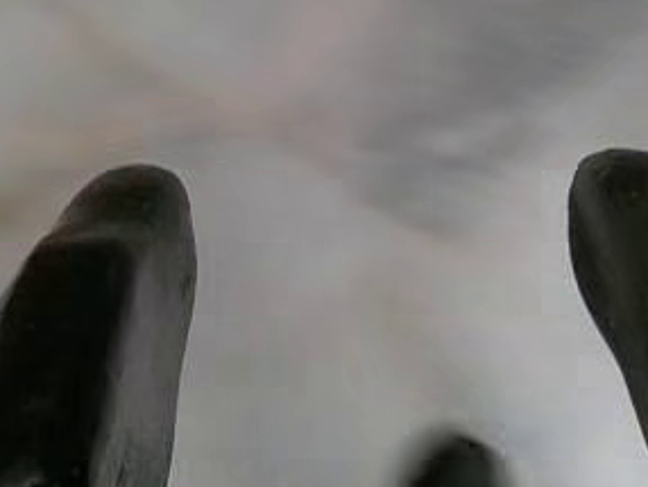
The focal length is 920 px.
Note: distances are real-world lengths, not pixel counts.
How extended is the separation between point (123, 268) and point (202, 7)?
2.344 ft

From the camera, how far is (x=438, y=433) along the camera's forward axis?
0.647 metres

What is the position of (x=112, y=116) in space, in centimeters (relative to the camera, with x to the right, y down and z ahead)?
(-17.5, -10.4, 74.9)

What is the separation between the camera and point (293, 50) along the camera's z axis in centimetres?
74.6

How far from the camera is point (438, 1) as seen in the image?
2.439 ft

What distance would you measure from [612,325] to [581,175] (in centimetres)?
1.7

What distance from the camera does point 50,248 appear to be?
78 millimetres

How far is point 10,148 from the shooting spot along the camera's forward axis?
2.465 ft

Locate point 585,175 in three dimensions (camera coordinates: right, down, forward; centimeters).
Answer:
(2.9, -0.8, 10.2)

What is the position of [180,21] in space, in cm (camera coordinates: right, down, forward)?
(-12.1, -18.6, 75.3)

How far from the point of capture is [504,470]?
0.638 metres

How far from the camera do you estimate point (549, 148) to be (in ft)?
2.339

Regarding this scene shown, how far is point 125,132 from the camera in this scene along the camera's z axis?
2.451 ft

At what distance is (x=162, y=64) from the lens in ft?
2.464

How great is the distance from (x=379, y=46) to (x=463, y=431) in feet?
1.003
